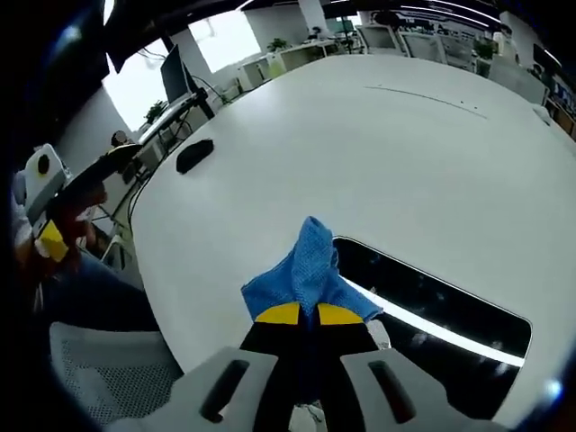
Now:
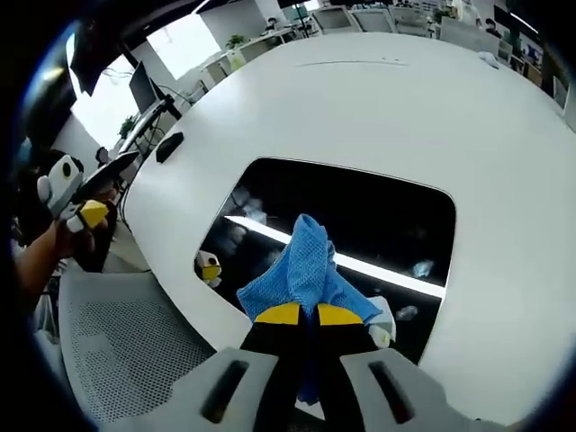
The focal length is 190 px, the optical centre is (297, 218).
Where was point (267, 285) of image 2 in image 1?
moved
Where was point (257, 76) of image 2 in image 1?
[311, 89]
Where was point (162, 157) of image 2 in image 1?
[184, 167]
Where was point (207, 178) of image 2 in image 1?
[247, 235]
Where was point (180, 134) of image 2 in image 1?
[209, 142]
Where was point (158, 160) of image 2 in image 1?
[179, 169]
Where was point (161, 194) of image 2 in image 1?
[177, 225]
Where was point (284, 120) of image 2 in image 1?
[368, 172]
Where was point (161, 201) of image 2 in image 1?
[176, 236]
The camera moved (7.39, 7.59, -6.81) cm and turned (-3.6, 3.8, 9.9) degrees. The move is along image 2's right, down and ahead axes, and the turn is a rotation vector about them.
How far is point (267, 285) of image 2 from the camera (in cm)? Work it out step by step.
Match in image 1: it moved, so can't triangulate
Depth ≈ 11.0 cm
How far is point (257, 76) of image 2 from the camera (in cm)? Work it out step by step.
Match in image 1: (311, 89)
Lens distortion: too large to triangulate
Depth ≈ 46.9 cm
